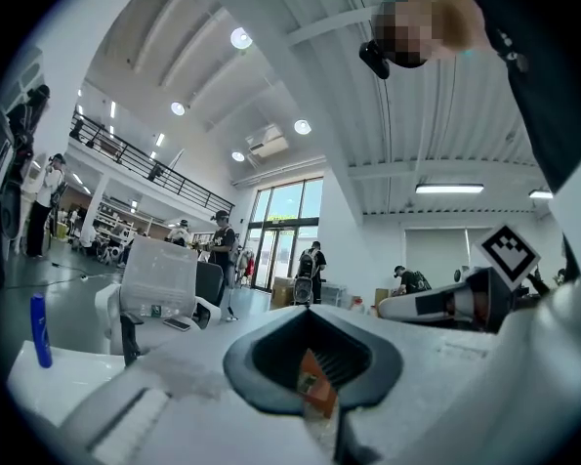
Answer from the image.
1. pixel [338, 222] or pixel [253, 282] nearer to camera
Pixel [338, 222], by the look of it.
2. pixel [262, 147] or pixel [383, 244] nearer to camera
Pixel [383, 244], by the look of it.
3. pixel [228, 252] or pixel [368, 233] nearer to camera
Pixel [228, 252], by the look of it.
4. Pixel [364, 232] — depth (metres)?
Pixel [364, 232] sits about 3.49 metres away.
